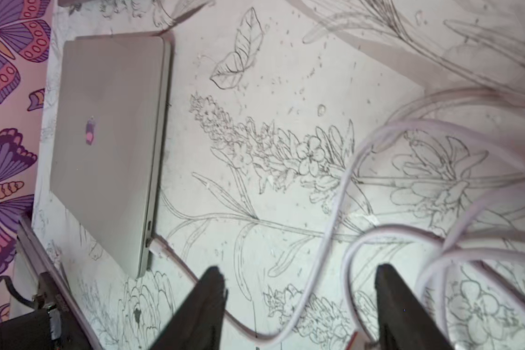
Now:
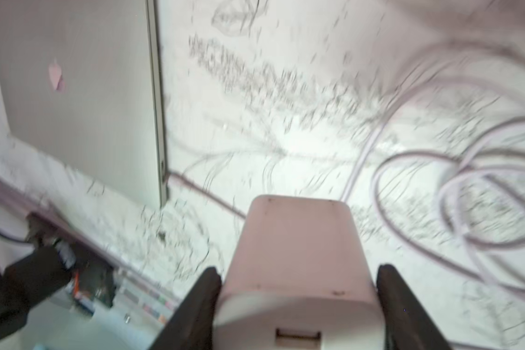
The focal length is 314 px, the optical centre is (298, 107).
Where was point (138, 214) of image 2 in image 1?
[123, 284]
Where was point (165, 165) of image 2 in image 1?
[152, 227]
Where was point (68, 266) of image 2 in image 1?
[53, 337]
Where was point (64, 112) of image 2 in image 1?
[88, 166]
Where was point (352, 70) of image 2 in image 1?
[326, 123]
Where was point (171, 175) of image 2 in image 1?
[155, 239]
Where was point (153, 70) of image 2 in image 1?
[157, 125]
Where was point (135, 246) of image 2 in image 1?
[113, 325]
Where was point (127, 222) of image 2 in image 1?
[112, 293]
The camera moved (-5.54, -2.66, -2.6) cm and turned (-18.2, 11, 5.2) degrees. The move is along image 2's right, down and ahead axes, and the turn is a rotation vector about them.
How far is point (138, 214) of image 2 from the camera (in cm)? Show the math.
In image 1: (123, 284)
Lens distortion: small, but non-square pixels can throw off triangulation
Estimated depth ≈ 35.8 cm
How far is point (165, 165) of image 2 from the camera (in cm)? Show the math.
In image 1: (152, 227)
Lens distortion: small, but non-square pixels can throw off triangulation
Estimated depth ≈ 31.3 cm
